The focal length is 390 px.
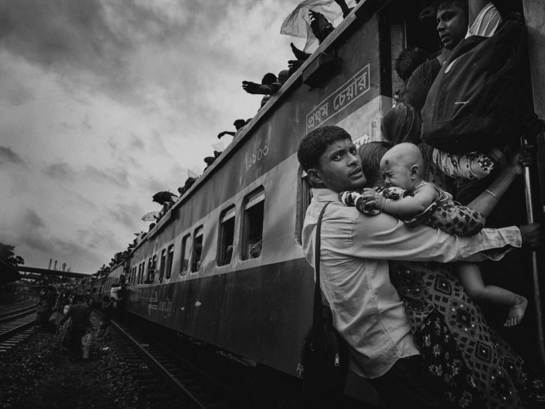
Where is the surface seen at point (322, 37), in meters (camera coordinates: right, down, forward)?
(0.47, -1.56, 3.63)

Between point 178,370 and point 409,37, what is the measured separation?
7.28m

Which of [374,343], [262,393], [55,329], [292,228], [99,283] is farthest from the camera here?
[99,283]

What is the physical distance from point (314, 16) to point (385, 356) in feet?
10.5

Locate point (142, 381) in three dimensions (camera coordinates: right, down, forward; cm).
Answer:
(-221, 302, 673)

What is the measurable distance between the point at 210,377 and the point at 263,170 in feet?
12.6

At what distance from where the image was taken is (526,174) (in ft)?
4.76

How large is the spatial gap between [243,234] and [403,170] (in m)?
3.33

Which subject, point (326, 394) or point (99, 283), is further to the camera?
point (99, 283)

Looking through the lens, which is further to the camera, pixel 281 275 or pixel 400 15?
pixel 281 275

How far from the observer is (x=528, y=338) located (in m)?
1.43

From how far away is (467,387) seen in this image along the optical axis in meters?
1.30

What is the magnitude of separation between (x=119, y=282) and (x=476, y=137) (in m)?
21.2

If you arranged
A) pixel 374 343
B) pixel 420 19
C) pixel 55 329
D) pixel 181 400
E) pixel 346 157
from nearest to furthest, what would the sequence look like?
pixel 374 343
pixel 346 157
pixel 420 19
pixel 181 400
pixel 55 329

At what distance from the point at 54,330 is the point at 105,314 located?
3015 millimetres

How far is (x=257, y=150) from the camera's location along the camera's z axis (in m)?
4.60

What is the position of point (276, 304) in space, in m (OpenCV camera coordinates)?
(0.04, 0.89, 3.48)

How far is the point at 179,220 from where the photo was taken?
8965 millimetres

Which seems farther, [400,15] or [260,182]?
[260,182]

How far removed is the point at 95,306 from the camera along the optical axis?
37.6 metres

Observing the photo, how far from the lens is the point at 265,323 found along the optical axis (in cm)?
367

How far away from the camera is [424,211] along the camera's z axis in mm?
1388

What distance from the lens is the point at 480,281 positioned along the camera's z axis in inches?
55.3
